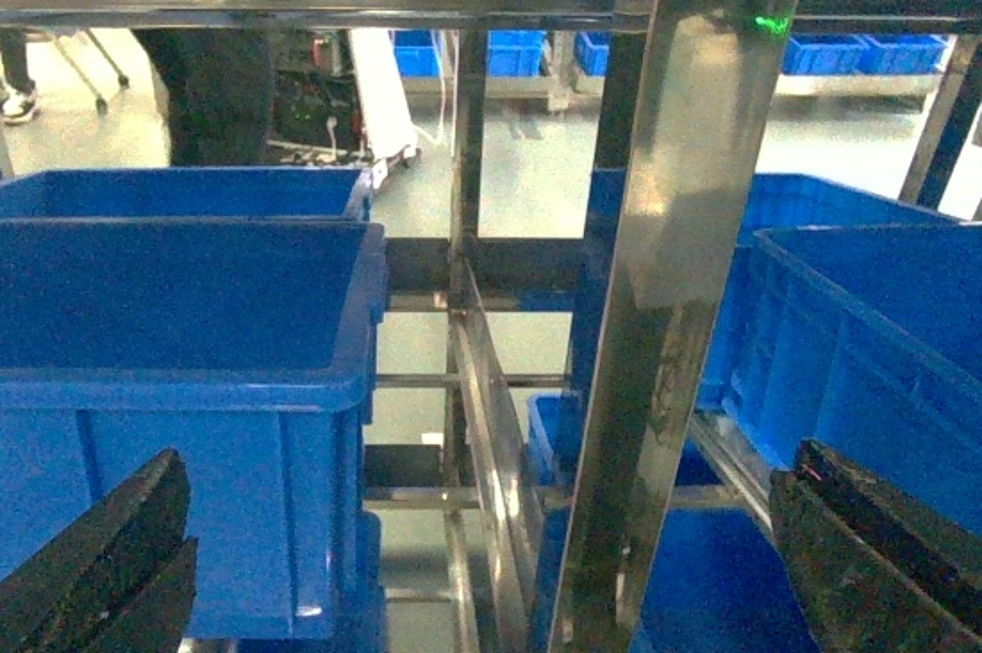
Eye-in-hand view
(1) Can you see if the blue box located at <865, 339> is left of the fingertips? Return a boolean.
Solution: False
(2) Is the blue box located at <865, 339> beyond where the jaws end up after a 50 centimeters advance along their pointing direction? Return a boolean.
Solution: False
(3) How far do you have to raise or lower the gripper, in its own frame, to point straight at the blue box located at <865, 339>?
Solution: 18.0 centimeters down
